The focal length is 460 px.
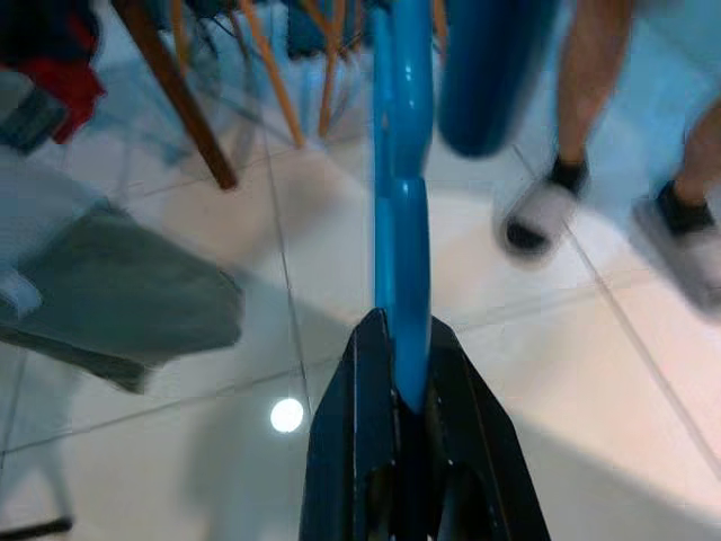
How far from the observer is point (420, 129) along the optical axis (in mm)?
74

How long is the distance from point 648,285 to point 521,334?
250 mm

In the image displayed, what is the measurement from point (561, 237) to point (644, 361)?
27.9 cm

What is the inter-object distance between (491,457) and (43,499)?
1.019 metres

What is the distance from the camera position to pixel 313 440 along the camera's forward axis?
0.229 feet

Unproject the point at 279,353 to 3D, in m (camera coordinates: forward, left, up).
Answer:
(0.876, 0.159, -0.169)

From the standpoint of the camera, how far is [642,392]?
73.5 cm

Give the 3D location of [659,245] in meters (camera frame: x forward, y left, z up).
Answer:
(0.872, -0.567, 0.038)

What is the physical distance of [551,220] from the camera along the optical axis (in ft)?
2.767

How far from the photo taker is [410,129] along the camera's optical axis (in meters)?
0.074

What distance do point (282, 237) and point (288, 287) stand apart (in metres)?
0.141

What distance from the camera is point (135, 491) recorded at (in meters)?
0.776

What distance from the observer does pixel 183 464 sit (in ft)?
2.609

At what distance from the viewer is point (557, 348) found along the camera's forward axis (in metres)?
0.800

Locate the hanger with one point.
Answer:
(401, 214)

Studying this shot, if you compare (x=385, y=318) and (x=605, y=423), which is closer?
(x=385, y=318)

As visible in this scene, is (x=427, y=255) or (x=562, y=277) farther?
(x=562, y=277)

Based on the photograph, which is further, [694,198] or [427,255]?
[694,198]
